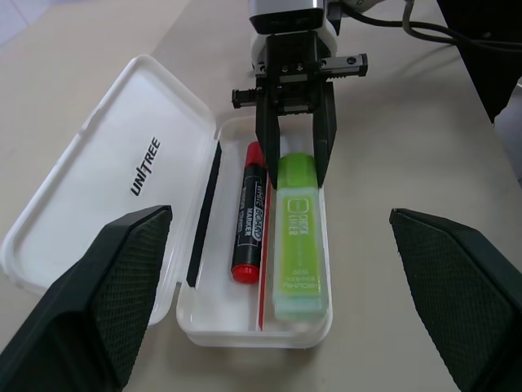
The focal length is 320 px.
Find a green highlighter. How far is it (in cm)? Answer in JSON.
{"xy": [299, 237], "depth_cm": 19.1}
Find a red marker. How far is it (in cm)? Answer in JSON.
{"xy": [250, 212], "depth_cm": 22.8}
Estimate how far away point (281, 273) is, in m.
0.18
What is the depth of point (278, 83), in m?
0.22
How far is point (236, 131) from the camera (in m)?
0.30
